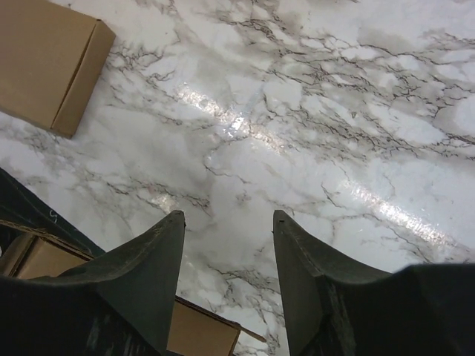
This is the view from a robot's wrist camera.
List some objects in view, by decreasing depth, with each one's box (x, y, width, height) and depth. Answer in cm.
brown cardboard box: [0, 0, 115, 137]; 32.2 cm
brown cardboard box: [0, 233, 265, 123]; 16.3 cm

